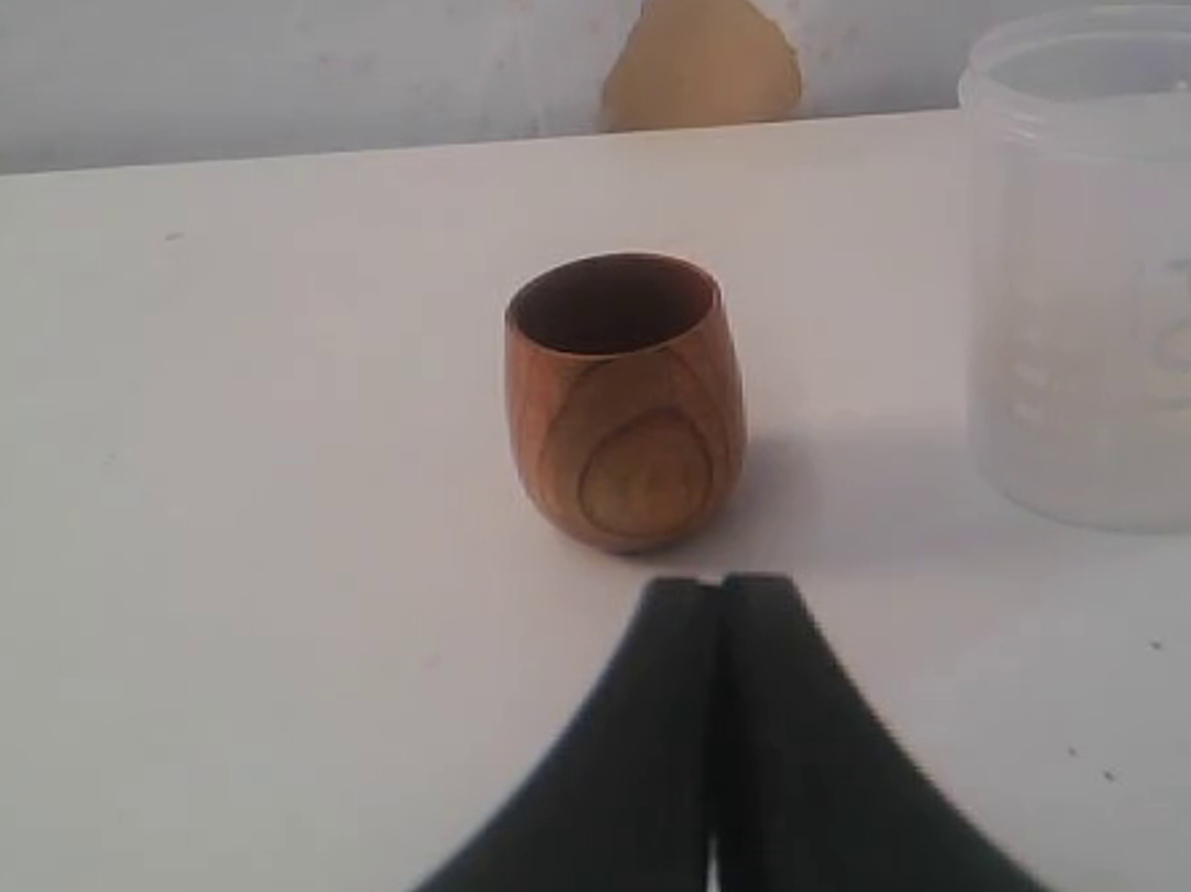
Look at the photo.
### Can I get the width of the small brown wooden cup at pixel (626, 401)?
about 70 mm

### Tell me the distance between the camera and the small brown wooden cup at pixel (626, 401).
about 373 mm

